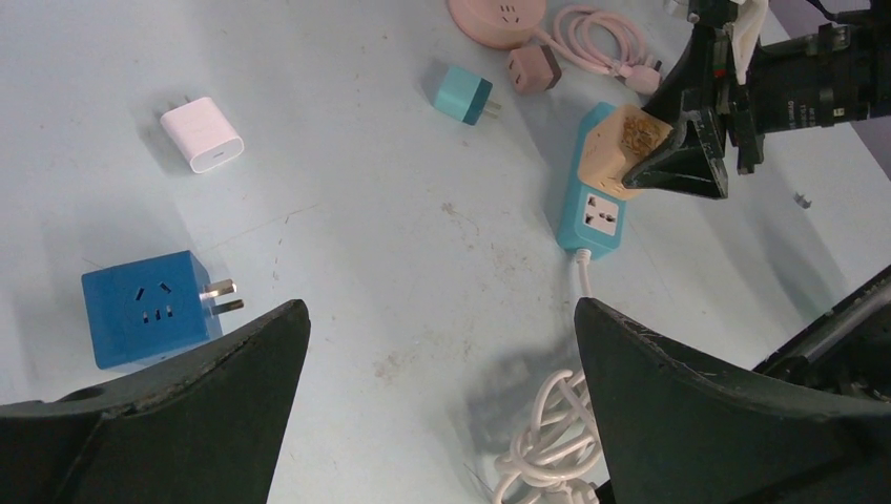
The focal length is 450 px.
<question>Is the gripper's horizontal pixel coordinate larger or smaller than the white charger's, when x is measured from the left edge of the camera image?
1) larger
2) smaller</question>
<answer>1)</answer>
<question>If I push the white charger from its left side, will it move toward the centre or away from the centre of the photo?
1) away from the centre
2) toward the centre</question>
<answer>2)</answer>
